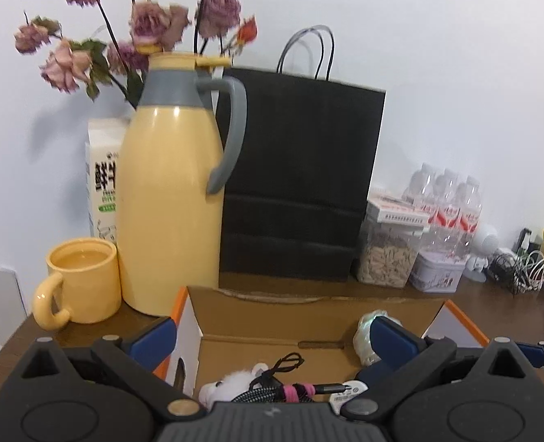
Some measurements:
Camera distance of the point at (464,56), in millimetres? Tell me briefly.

It's about 502 mm away.

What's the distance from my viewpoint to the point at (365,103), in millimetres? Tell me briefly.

It's about 424 mm away.

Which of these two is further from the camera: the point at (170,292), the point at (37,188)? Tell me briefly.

The point at (37,188), I'd say.

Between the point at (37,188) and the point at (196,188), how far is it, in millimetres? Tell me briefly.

509 mm or so.

